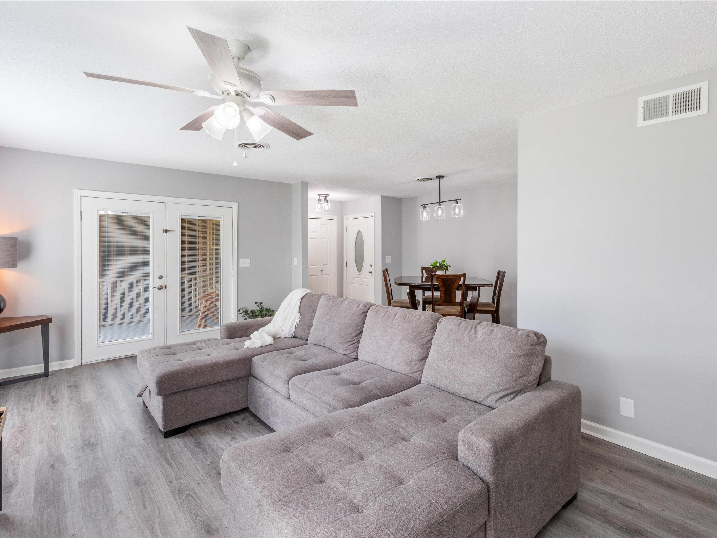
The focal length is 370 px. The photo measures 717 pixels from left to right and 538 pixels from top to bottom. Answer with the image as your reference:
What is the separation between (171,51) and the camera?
2.01m

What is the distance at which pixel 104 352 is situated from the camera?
437 cm

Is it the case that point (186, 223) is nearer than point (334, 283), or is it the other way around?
point (186, 223)

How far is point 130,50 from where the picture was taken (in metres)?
1.99

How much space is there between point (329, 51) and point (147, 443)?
274cm

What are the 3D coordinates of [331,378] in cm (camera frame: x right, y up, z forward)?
(-18, -71, 241)

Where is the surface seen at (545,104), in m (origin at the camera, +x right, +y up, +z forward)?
(1.37, 1.21, 2.73)

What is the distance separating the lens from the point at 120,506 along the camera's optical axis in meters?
1.91

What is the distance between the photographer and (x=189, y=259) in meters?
4.89

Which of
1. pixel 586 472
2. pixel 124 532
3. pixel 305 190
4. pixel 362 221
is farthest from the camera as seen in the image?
pixel 362 221

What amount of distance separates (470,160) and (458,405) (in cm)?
331

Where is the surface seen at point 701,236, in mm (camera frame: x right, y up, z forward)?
(2031, 196, 2205)

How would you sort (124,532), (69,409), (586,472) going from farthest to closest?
1. (69,409)
2. (586,472)
3. (124,532)

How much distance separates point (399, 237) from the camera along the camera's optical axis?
761 cm

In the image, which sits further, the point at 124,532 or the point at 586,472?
the point at 586,472

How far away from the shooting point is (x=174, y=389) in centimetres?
258

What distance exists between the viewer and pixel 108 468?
223cm

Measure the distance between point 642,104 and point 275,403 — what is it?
3145mm

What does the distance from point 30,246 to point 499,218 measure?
624 cm

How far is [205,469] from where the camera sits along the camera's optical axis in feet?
7.32

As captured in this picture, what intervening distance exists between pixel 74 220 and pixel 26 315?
1.11 meters

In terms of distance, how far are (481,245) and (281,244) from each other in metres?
3.39

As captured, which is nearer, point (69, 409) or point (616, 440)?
point (616, 440)
